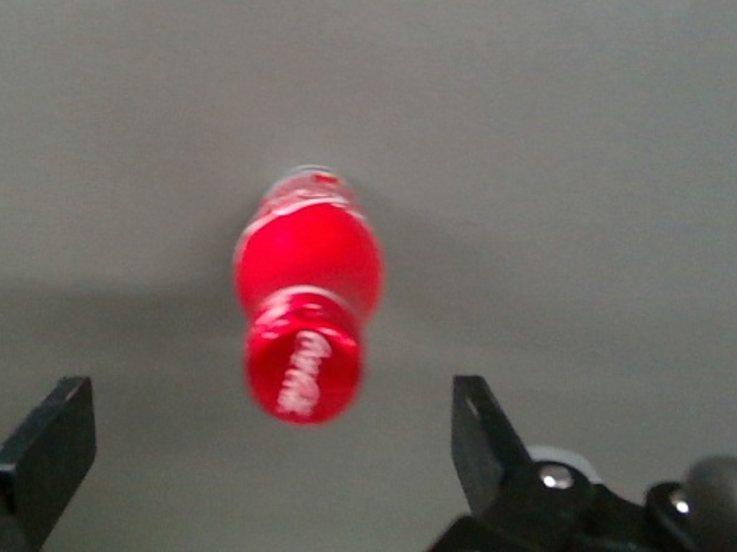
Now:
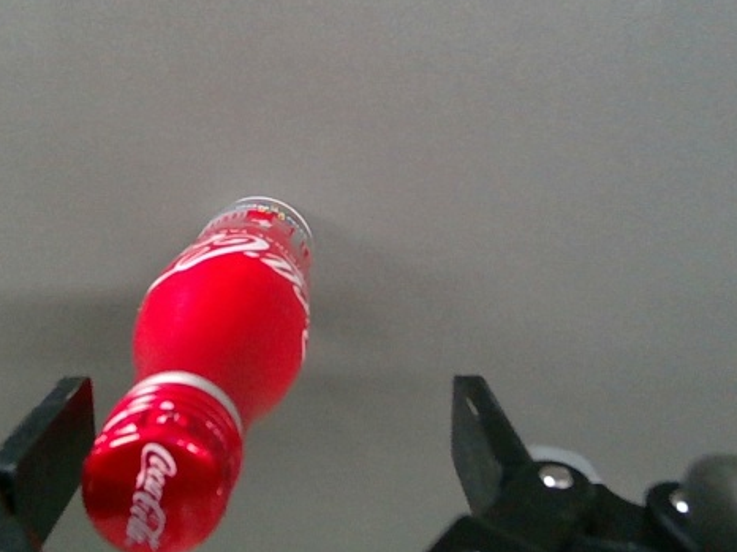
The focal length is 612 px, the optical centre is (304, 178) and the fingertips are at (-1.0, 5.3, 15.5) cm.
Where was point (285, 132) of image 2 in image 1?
[343, 107]
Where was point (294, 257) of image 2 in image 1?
[361, 216]
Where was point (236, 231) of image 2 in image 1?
[313, 188]
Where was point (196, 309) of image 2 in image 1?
[303, 244]
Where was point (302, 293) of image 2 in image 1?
[375, 243]
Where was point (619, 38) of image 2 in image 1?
[649, 38]
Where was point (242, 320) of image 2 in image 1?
[342, 254]
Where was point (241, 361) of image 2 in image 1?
[351, 282]
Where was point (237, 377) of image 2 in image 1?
[351, 293]
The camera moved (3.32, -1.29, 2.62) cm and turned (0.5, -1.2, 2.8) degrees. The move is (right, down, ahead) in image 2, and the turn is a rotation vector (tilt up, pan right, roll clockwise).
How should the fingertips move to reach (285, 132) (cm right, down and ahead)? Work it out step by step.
In image 1: (343, 107)
Lens distortion: small
Without the rotation = (343, 107) rotated by (-0.5, 1.2, -2.8) degrees = (352, 110)
Shift in x = 352 - 285 = 67 px
Pixels from centre = 352 - 304 = 48 px
Depth = (focal length * move right - pixels from centre * move ahead) / shift = (612 * 3.32 - 48 * 2.62) / 67 = (2031.84 - 125.76) / 67 = 1906.08 / 67 = 28.4 cm
Right of the camera = (x - centre x) * depth / focal length = (285 - 304) * 28.4 / 612 = -0.9 cm
Down from the camera = (y - centre y) * depth / focal length = (132 - 178) * 28.4 / 612 = -2.1 cm
From the fingertips = (right, down, depth) - fingertips = (-0.9, -2.1, 28.4) - (-1.0, 5.3, 15.5) = (0.1, -7.4, 12.9) cm
If I closed now, would that point be between the fingertips? no
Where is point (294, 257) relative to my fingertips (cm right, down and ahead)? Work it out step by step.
In image 1: (361, 216)
Lens distortion: small
Without the rotation = (361, 216) rotated by (-0.5, 1.2, -2.8) degrees = (376, 218)
Shift in x = 376 - 294 = 82 px
Pixels from centre = 376 - 304 = 72 px
Depth = (focal length * move right - pixels from centre * move ahead) / shift = (612 * 3.32 - 72 * 2.62) / 82 = (2031.84 - 188.64) / 82 = 1843.2 / 82 = 22.5 cm
Right of the camera = (x - centre x) * depth / focal length = (294 - 304) * 22.5 / 612 = -0.4 cm
Down from the camera = (y - centre y) * depth / focal length = (257 - 178) * 22.5 / 612 = 2.9 cm
From the fingertips = (right, down, depth) - fingertips = (-0.4, 2.9, 22.5) - (-1.0, 5.3, 15.5) = (0.6, -2.4, 7.0) cm
If I closed now, would that point be between the fingertips? no
